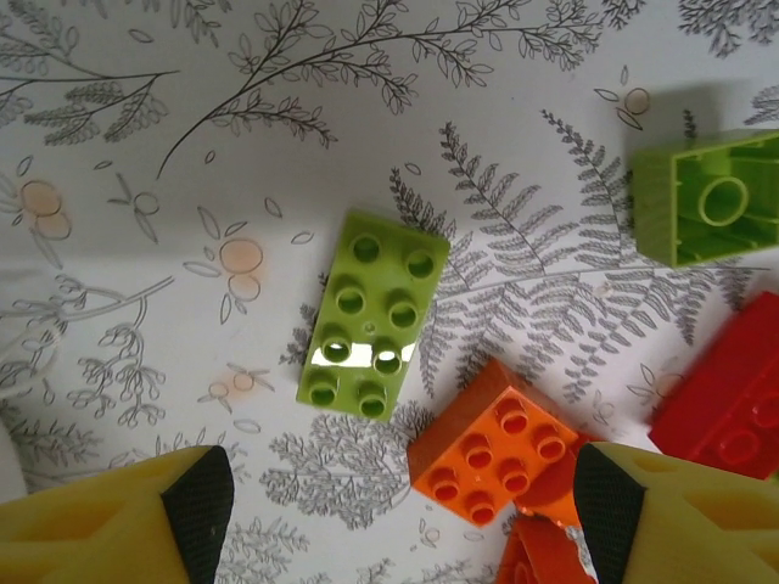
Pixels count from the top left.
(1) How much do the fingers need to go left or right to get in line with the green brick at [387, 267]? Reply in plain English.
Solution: The left-right offset of the green brick at [387, 267] with respect to the end effector is 0.4 cm to the left.
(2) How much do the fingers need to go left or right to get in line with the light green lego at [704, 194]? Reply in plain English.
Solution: The left-right offset of the light green lego at [704, 194] with respect to the end effector is 8.0 cm to the right.
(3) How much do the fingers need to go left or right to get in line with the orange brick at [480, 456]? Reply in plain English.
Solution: The left-right offset of the orange brick at [480, 456] with respect to the end effector is 2.5 cm to the right.
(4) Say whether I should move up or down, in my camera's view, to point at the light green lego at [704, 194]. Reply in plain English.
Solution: To point straight at the light green lego at [704, 194], the robot's hand shifts in its camera picture up.
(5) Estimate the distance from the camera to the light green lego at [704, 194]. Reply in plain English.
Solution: The distance between the lens and the light green lego at [704, 194] is 12.5 cm.
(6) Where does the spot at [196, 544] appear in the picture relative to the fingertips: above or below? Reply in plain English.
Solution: The spot at [196, 544] appears below the fingertips in the picture.
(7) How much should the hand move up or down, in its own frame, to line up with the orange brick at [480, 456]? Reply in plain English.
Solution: The up/down offset of the orange brick at [480, 456] from the tool axis, in the gripper's own frame, is 4.1 cm down.
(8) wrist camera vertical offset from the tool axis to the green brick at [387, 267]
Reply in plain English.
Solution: In the gripper frame, the vertical correction needed to align with the green brick at [387, 267] is 1.8 cm up.
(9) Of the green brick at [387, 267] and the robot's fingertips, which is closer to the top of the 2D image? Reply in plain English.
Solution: The green brick at [387, 267] is nearer the top of the 2D image than the robot's fingertips.
